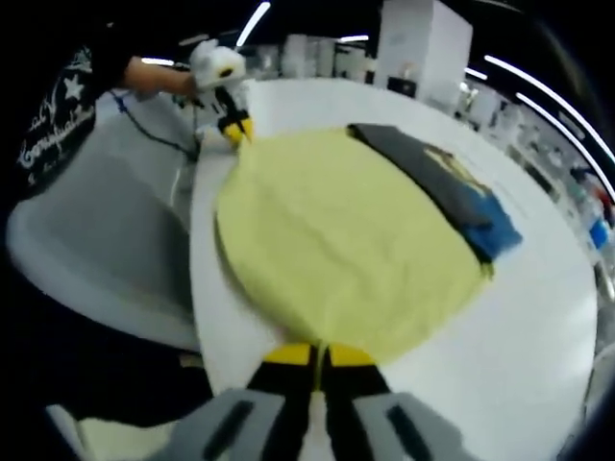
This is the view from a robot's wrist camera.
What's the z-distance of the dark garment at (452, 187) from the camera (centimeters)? 23.8 centimeters.
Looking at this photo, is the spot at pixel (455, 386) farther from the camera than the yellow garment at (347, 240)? No.
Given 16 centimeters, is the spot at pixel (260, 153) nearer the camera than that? No.
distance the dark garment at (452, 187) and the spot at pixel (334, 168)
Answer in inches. 6.9 inches.
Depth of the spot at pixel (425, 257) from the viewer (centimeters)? 16.6 centimeters.
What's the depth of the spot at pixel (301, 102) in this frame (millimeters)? 521 millimeters.
